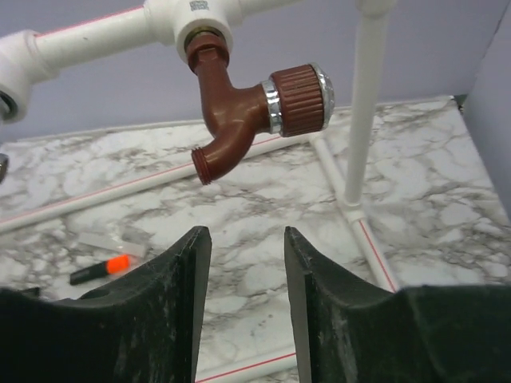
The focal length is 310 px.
How far in front of the tool tip does the copper faucet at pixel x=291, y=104 sit along the approach axis, ignoring sideways offset in centimeters? A rough figure will do. Tell me briefly.
=> 6 centimeters more.
Relative to my gripper, is the copper faucet on the left or the right? Tell me briefly.
=> That's right.
Is the white pipe at pixel x=108, y=35 located at the right of the gripper, in this picture?
=> no
Compute the depth of the white pipe at pixel x=108, y=35 in camera coordinates. Measure in centimeters. A rough figure will do. Tell me briefly.
=> Somewhere near 21 centimeters.
